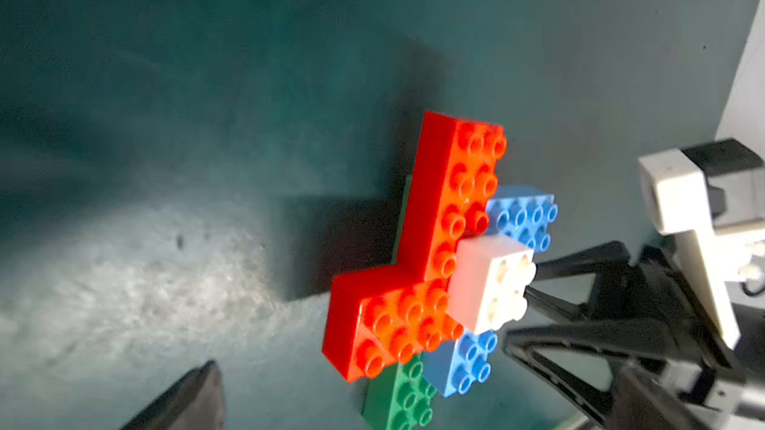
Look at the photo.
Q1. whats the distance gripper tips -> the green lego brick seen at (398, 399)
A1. 11.5 cm

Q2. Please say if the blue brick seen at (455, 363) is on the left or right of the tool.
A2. right

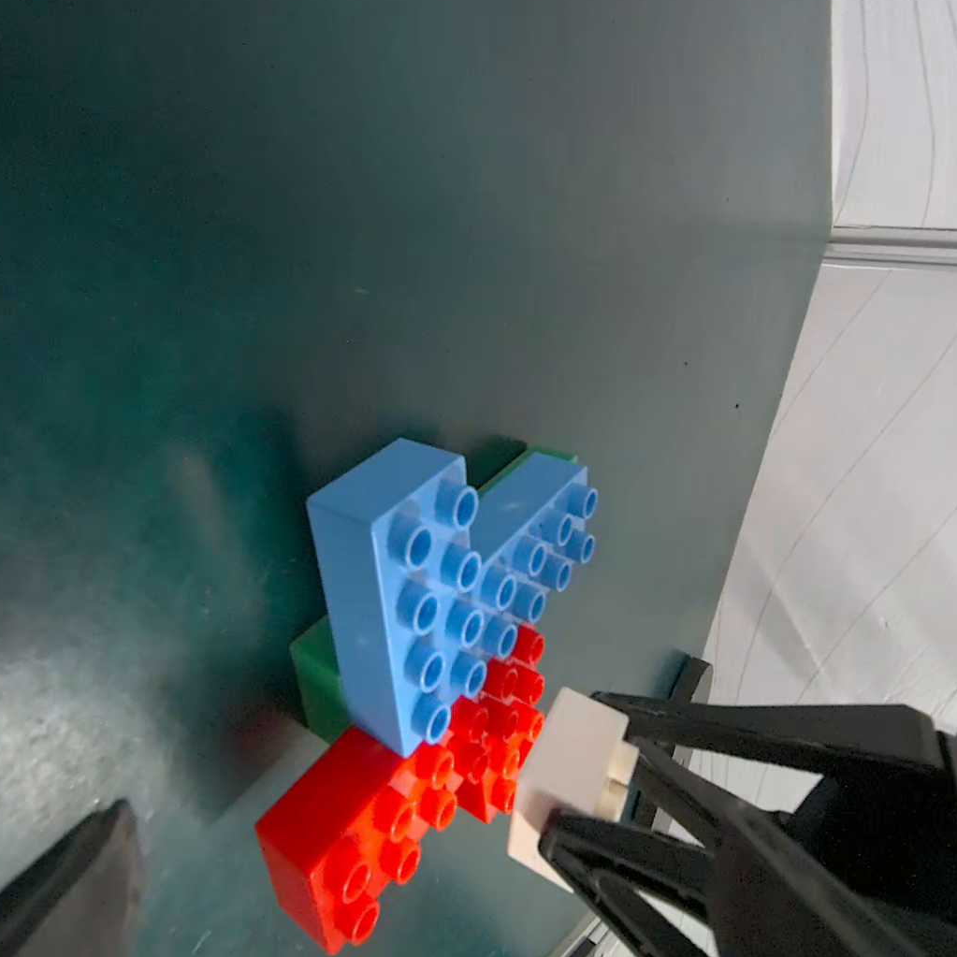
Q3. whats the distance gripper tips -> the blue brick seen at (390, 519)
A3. 5.7 cm

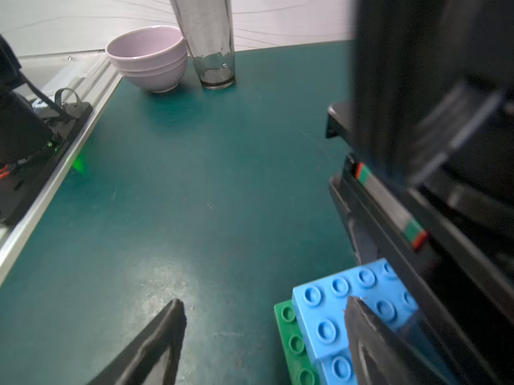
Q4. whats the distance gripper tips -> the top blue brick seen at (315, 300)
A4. 4.4 cm

